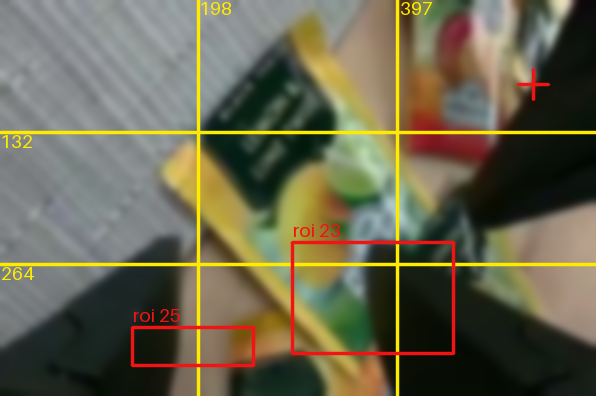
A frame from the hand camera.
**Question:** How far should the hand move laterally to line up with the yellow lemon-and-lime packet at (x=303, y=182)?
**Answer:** Right 0.008 m

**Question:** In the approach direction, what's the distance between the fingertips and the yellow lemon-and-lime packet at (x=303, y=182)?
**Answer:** Roughly 0.043 m

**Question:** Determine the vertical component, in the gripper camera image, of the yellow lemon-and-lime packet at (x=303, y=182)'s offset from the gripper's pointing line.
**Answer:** Up 0.001 m

